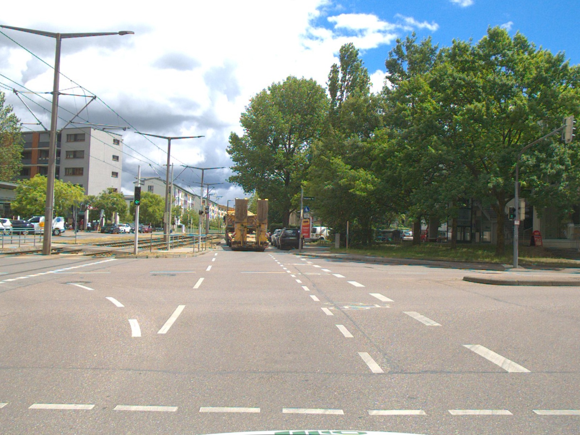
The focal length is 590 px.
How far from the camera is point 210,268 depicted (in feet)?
70.2

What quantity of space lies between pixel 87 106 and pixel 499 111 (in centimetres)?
2384

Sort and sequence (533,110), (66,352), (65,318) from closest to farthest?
(66,352)
(65,318)
(533,110)

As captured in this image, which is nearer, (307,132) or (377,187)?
(377,187)

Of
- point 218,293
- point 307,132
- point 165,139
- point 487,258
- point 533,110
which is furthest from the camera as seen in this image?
point 307,132

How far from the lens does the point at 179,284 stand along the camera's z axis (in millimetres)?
15002

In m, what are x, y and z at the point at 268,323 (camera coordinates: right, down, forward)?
(-0.34, 1.56, 9.08)

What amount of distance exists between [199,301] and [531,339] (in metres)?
6.25

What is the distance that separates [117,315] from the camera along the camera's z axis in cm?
961

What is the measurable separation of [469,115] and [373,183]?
352 inches

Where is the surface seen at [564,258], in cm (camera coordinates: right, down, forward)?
(1584, 225, 3381)

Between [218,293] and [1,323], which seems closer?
[1,323]

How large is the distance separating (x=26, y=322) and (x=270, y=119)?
68.4 metres

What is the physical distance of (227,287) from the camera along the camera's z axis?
14.5 meters

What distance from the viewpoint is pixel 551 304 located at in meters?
11.8

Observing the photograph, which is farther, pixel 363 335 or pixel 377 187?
pixel 377 187

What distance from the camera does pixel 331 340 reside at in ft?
25.9

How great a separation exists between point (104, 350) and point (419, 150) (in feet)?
105

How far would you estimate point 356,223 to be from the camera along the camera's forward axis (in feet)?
142

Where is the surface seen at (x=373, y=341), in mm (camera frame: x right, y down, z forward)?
(1131, 1591, 7893)

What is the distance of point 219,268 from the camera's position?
21.6 metres

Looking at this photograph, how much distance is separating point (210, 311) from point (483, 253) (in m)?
27.6

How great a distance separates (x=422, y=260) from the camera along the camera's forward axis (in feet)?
101
